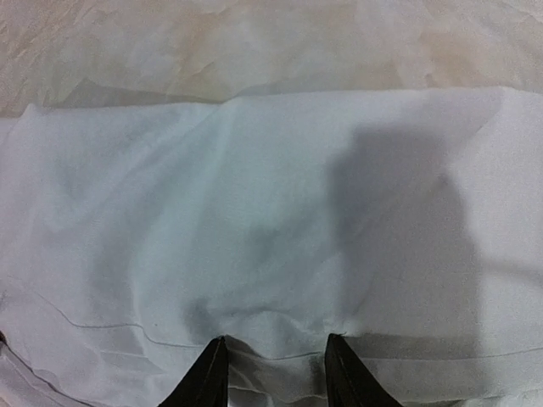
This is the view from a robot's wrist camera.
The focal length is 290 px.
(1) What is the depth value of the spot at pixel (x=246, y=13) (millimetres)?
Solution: roughly 104 mm
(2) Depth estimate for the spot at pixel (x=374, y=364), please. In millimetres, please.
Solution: roughly 87 mm
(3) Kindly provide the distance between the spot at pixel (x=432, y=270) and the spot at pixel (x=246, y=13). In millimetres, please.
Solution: roughly 123 mm
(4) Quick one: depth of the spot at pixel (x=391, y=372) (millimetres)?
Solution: roughly 86 mm
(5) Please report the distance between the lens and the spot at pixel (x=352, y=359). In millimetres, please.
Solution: roughly 74 mm
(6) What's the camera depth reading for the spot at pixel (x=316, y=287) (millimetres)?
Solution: roughly 94 mm
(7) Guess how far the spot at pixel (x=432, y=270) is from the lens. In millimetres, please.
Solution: roughly 87 mm
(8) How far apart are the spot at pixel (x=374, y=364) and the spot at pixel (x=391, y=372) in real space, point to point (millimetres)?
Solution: roughly 8 mm
